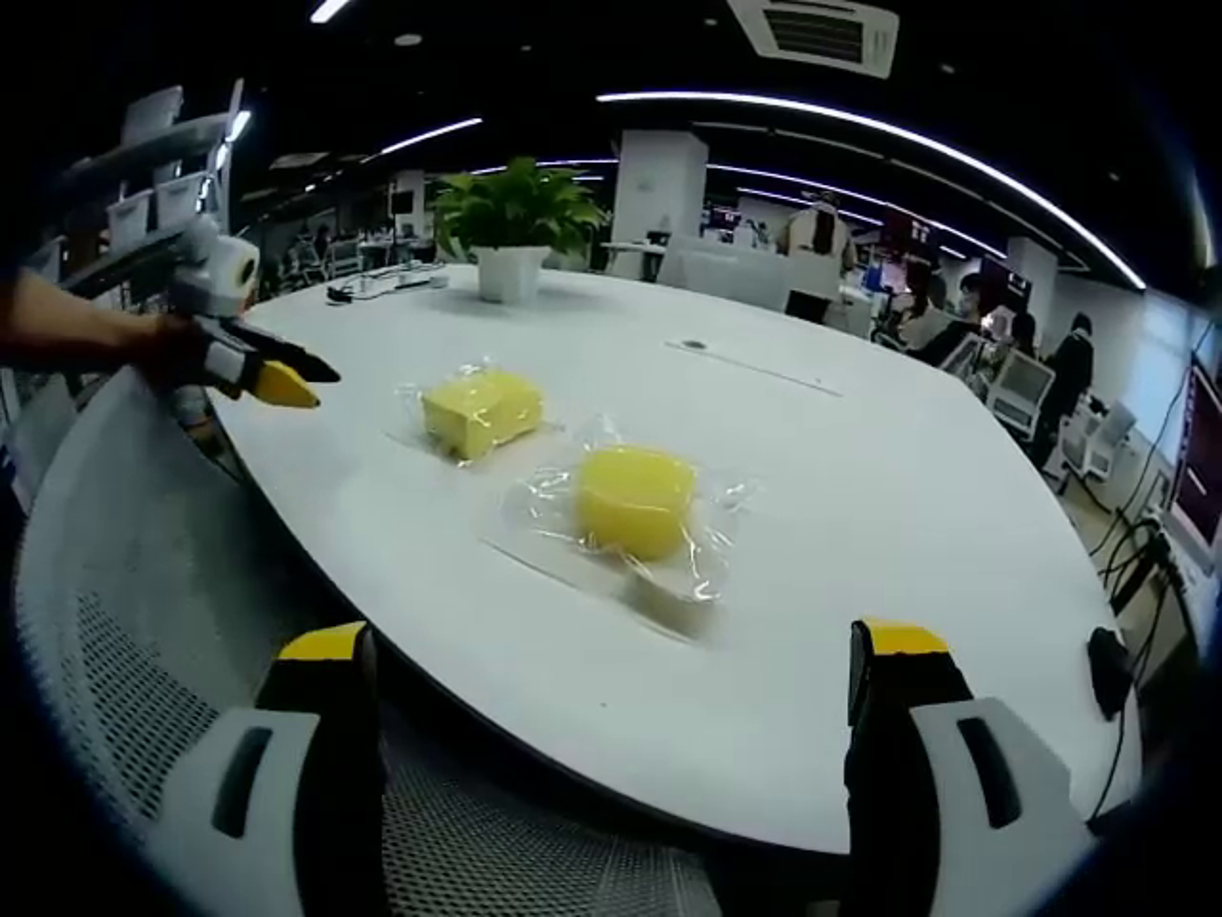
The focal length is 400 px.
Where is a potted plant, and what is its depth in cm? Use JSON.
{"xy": [524, 211], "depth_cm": 68.7}
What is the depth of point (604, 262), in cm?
442.4
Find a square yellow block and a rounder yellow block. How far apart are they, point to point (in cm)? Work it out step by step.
Square yellow block: pixel (478, 411), depth ≈ 30.9 cm
Rounder yellow block: pixel (634, 491), depth ≈ 23.8 cm
Offset across the image ≈ 13.3 cm
Depth offset = 30.9 - 23.8 = 7.1 cm
Distance = √(offset across the image² + depth offset²) = √(13.3² + 7.1²) = 15.1 cm
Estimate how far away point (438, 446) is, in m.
0.33
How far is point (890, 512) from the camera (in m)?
0.30
